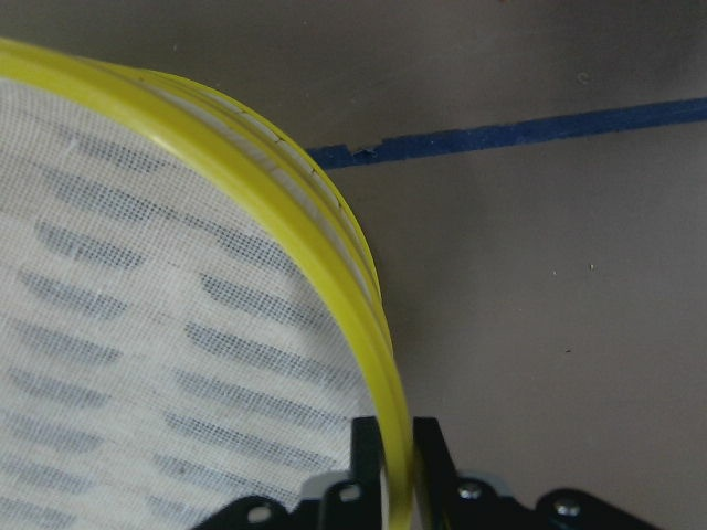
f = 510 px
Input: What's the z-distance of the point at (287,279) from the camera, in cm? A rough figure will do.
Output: 15 cm
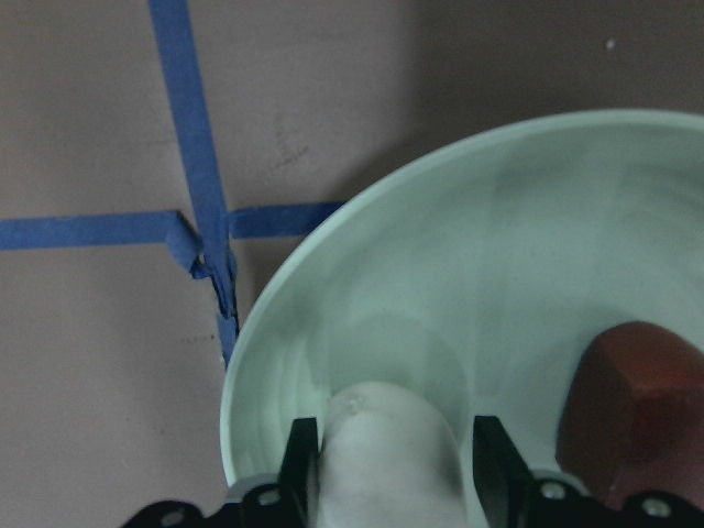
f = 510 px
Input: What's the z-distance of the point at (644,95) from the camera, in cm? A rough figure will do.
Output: 13 cm
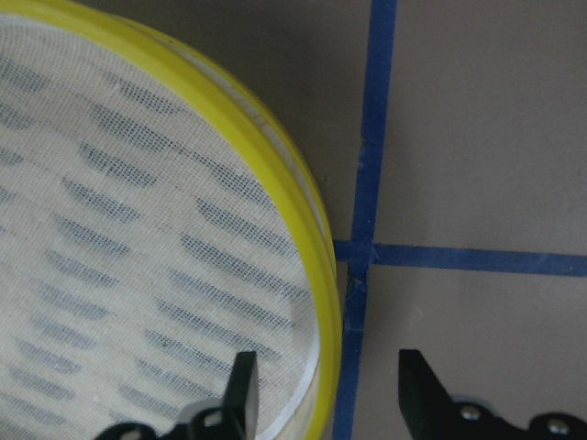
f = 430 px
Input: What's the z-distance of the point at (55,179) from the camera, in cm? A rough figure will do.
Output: 16 cm
